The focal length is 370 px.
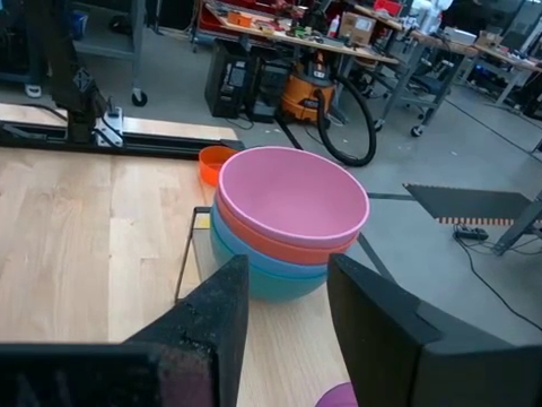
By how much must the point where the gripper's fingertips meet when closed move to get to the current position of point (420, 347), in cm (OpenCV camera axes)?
(1.9, 0.4, -5.1)

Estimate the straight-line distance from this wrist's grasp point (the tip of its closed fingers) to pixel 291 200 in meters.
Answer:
0.318

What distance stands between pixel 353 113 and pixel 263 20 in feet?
4.260

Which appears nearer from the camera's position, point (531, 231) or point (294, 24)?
point (531, 231)

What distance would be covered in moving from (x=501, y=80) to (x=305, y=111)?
4496 millimetres

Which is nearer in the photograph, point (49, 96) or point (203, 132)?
point (203, 132)

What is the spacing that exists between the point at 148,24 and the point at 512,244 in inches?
162.97

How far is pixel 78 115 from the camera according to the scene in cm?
71.3

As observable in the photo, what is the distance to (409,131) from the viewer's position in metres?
4.037

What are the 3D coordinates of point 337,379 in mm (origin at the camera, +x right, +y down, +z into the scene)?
(62, 166, 347)

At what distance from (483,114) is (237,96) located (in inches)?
162.46

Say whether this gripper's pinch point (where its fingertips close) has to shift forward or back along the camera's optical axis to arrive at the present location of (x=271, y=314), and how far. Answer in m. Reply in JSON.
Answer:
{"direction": "forward", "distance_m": 0.272}

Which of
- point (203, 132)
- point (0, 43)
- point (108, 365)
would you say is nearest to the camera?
point (108, 365)

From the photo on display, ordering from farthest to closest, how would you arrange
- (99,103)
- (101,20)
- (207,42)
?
(207,42) > (101,20) > (99,103)

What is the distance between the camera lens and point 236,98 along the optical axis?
2977 millimetres

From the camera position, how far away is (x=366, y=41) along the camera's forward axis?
3.466 meters

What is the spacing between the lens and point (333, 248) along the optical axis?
322 millimetres

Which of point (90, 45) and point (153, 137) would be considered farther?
point (90, 45)

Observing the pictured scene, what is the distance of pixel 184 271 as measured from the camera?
22.91 inches

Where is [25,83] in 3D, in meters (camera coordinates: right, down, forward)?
(-1.648, -0.807, 2.342)

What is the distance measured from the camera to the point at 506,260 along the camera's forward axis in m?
2.520

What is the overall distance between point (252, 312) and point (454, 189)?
126.95 inches

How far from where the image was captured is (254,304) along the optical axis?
0.386 meters

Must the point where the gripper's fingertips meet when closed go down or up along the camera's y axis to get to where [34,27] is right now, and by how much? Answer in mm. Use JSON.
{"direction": "up", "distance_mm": 298}

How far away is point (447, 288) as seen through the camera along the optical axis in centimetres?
209.7

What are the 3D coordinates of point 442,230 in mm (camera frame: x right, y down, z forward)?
(1186, 185, 2600)

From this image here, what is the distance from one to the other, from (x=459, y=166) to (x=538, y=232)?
125.2 cm
